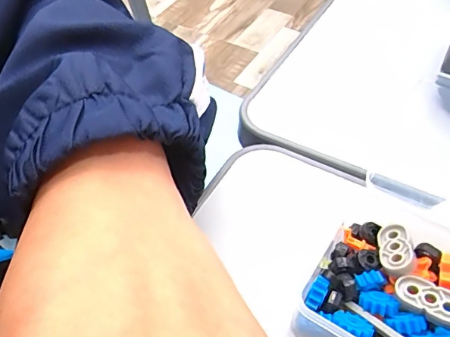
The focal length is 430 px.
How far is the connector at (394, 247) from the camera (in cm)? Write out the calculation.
Endpoints: (396, 224), (396, 277)
True span ≈ 2.2 cm
Span in pixels = 277 − 224 = 53 px
Depth = focal length × true span ÷ span in pixels = 430 × 2.2 ÷ 53 = 17.8 cm
